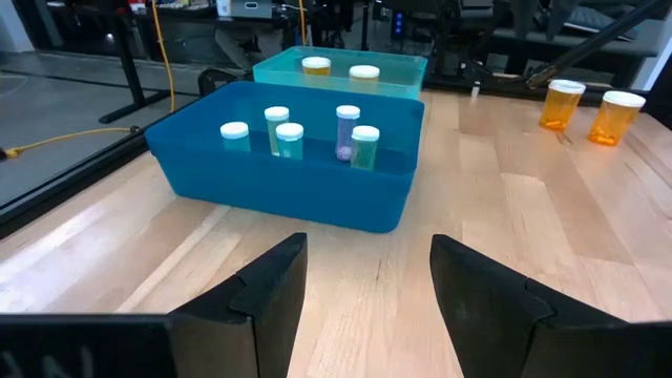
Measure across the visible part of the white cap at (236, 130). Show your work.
Actual span ~ 2.7 cm
Edge pixels: (221, 130), (248, 130)
Apparent span = 248 - 221 = 27 px
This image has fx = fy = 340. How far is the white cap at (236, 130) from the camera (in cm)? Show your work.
Distance from the camera = focal length * actual span / apparent span = 340 * 2.7 / 27 = 34.0 cm
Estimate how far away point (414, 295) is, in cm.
25.9
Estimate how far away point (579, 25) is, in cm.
77.8
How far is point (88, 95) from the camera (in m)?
2.62
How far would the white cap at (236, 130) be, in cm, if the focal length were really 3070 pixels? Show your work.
Distance from the camera = focal length * actual span / apparent span = 3070 * 2.7 / 27 = 307.0 cm
